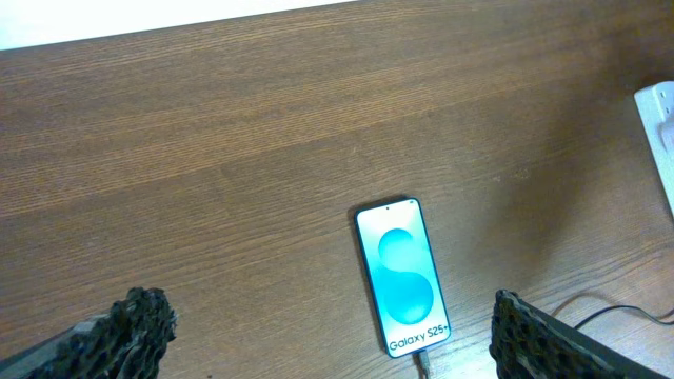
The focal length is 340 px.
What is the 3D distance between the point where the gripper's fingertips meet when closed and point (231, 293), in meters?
0.264

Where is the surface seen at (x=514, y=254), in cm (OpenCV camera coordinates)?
(21.3, 7.7, 41.0)

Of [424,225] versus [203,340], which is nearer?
[203,340]

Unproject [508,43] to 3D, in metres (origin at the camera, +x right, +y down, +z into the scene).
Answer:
(0.224, -0.193, 0.446)

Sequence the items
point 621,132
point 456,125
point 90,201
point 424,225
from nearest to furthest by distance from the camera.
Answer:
point 90,201 < point 424,225 < point 456,125 < point 621,132

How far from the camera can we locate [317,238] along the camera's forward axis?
0.356 meters

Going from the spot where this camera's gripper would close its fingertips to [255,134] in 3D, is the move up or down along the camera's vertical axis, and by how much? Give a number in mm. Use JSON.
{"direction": "up", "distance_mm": 92}

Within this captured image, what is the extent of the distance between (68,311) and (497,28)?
0.567m

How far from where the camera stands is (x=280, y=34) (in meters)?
0.373

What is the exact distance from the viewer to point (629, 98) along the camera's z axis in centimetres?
48.6

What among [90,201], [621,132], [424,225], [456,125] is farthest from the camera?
[621,132]

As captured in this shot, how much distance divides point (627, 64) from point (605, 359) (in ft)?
2.000

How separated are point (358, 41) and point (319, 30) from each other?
0.047 meters

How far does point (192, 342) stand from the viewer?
0.316m

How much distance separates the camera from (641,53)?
1.652 feet

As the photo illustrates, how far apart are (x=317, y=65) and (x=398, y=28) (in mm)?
115

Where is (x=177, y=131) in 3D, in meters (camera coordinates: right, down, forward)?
(-0.158, -0.058, 0.336)

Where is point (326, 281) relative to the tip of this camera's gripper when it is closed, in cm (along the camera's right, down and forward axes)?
(-1.0, 6.1, 25.8)

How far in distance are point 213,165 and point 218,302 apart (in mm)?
133

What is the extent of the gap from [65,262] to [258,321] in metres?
0.179

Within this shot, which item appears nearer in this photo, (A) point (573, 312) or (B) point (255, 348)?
(B) point (255, 348)

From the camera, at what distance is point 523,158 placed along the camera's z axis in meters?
0.430

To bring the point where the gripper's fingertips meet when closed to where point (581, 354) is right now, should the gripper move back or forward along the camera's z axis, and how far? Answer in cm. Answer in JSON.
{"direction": "back", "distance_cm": 3.1}

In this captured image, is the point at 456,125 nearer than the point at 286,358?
No

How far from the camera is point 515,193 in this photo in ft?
1.380

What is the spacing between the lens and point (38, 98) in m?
0.310

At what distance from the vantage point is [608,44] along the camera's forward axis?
19.29 inches
